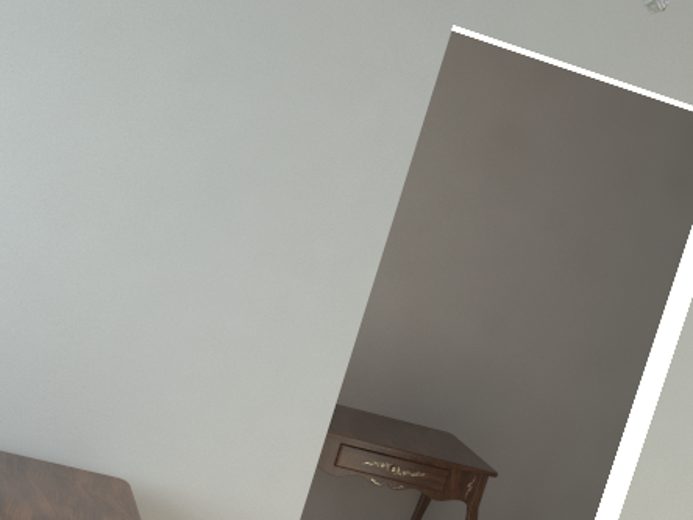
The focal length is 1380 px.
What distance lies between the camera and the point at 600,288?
5.60 m

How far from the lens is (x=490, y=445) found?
559 centimetres

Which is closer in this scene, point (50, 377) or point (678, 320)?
point (50, 377)

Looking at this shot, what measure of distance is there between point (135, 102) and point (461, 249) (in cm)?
226

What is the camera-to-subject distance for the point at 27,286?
342 cm

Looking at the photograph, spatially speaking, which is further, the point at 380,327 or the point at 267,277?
the point at 380,327

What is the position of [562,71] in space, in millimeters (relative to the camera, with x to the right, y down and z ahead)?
(839, -734, 5422)

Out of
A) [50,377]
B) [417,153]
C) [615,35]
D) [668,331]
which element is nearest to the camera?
[50,377]

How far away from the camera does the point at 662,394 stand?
12.8 ft

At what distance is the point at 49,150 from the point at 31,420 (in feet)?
2.25

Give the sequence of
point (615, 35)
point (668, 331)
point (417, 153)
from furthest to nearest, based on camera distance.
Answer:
point (417, 153) → point (668, 331) → point (615, 35)

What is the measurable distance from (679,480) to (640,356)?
1.76 metres

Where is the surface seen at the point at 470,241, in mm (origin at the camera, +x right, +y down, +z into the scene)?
(484, -73, 5431)

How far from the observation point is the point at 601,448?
5717 millimetres

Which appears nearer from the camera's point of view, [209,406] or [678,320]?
[209,406]

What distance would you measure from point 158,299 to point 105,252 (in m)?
0.18

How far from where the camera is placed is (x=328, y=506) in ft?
17.9

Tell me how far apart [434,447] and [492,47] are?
154 centimetres

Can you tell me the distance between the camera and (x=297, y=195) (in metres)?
3.56

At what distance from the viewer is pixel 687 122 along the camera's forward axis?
18.3ft

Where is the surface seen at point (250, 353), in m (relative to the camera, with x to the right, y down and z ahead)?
(-0.25, 0.24, 3.59)

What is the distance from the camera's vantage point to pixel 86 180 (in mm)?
3420

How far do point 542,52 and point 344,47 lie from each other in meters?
0.54
